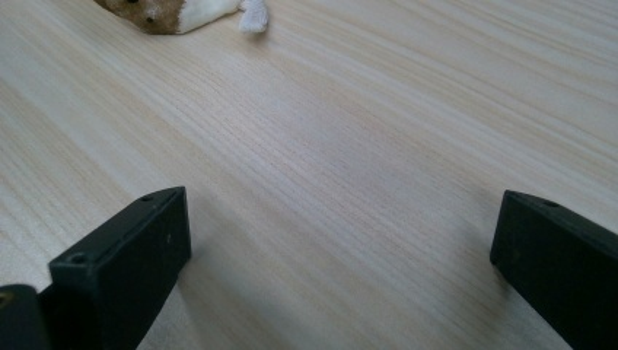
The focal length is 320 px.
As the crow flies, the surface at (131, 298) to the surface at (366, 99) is 4.0 inches.
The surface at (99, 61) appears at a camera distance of 5.2 inches.
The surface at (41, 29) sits 5.6 inches from the camera.
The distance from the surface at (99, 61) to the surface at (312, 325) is 5.3 inches.
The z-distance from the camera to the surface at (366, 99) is 4.9 inches.
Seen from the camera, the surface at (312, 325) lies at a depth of 3.5 inches.
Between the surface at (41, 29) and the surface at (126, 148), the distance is 3.3 inches.
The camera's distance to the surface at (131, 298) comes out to 2.2 inches.
